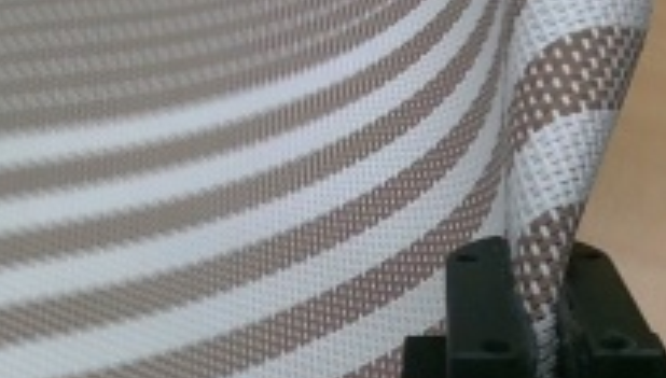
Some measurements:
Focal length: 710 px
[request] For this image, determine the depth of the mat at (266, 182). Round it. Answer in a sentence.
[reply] It's about 21 cm away.
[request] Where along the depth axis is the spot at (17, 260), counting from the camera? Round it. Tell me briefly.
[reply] Close to 20 cm.
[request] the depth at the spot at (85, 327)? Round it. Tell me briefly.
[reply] About 19 cm from the camera.
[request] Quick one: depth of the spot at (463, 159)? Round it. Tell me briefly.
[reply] Somewhere near 20 cm.
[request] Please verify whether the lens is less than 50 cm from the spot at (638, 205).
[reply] yes
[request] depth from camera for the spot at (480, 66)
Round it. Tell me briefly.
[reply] About 22 cm.
